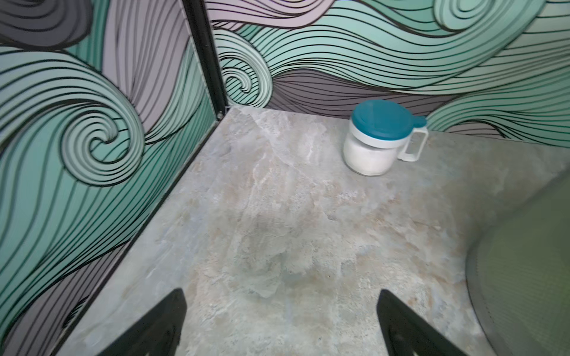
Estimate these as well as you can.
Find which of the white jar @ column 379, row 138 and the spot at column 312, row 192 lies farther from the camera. the spot at column 312, row 192
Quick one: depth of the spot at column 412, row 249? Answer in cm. 25.2 cm
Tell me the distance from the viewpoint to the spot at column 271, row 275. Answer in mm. 238 mm
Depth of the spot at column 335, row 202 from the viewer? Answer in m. 0.297 m
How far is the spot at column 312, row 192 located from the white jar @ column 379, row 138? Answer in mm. 116 mm
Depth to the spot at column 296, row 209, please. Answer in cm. 29.2 cm
